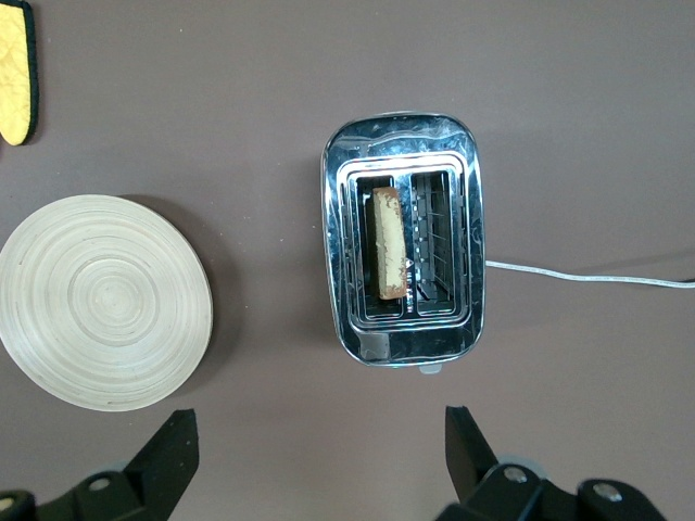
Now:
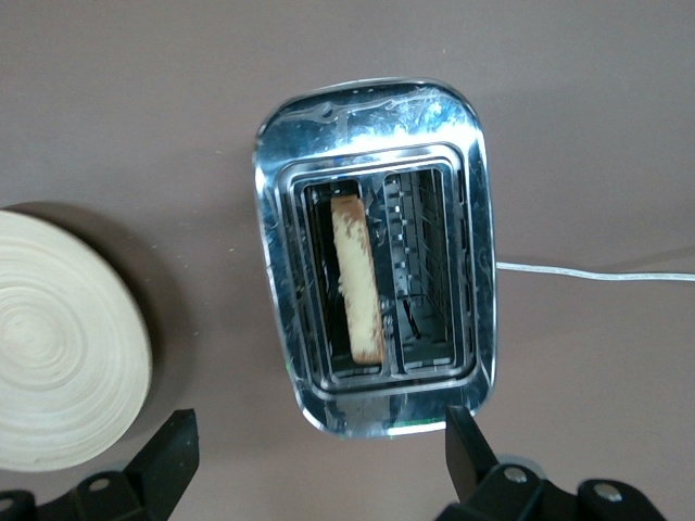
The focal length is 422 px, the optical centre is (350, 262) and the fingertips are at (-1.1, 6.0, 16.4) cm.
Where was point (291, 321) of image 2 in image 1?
[340, 272]
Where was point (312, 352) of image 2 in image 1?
[352, 298]
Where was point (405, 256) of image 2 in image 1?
[418, 243]
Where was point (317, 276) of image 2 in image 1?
[360, 242]
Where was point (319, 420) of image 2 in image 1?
[354, 351]
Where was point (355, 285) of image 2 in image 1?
[391, 237]
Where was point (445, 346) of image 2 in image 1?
[447, 303]
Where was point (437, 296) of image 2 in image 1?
[441, 271]
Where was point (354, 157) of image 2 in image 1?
[391, 161]
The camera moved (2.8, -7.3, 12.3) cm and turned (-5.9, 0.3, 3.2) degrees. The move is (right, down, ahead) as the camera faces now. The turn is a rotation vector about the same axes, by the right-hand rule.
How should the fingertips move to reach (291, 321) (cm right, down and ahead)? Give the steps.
In image 1: (340, 272)
Lens distortion: small
Without the rotation = (340, 272) rotated by (5.9, -0.3, -3.2) degrees = (337, 229)
Shift in y = 229 - 321 = -92 px
Pixels from centre = 229 - 262 = -33 px
Depth = (focal length * move down - pixels from centre * move ahead) / shift = (422 * (-7.3) - (-33) * 12.3) / (-92) = (-3080.6 - (-405.9)) / (-92) = -2674.7 / (-92) = 29.1 cm
Right of the camera = (x - centre x) * depth / focal length = (291 - 350) * 29.1 / 422 = -4.1 cm
Down from the camera = (y - centre y) * depth / focal length = (321 - 262) * 29.1 / 422 = 4.1 cm
Offset = (right, down, depth) - fingertips = (-4.1, 4.1, 29.1) - (-1.1, 6.0, 16.4) = (-3.0, -1.9, 12.7) cm
Between the fingers? no
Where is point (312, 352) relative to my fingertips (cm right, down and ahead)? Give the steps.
In image 1: (352, 298)
Lens distortion: small
Without the rotation = (352, 298) rotated by (5.9, -0.3, -3.2) degrees = (351, 254)
Shift in y = 254 - 352 = -98 px
Pixels from centre = 254 - 262 = -8 px
Depth = (focal length * move down - pixels from centre * move ahead) / shift = (422 * (-7.3) - (-8) * 12.3) / (-98) = (-3080.6 - (-98.4)) / (-98) = -2982.2 / (-98) = 30.4 cm
Right of the camera = (x - centre x) * depth / focal length = (312 - 350) * 30.4 / 422 = -2.7 cm
Down from the camera = (y - centre y) * depth / focal length = (352 - 262) * 30.4 / 422 = 6.5 cm
Offset = (right, down, depth) - fingertips = (-2.7, 6.5, 30.4) - (-1.1, 6.0, 16.4) = (-1.6, 0.5, 14.0) cm
Between the fingers? no
